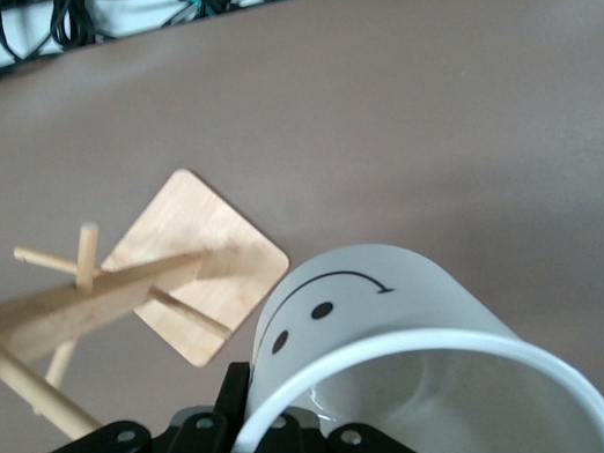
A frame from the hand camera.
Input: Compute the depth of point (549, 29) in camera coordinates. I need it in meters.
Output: Close to 0.45 m.
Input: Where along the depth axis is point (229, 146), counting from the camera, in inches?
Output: I'd estimate 19 in.
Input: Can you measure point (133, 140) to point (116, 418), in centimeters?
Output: It comes to 32 cm.
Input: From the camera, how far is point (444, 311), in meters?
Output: Estimated at 0.11 m.
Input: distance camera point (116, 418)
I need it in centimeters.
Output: 51 cm.
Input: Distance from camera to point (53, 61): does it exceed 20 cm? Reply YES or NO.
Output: YES.
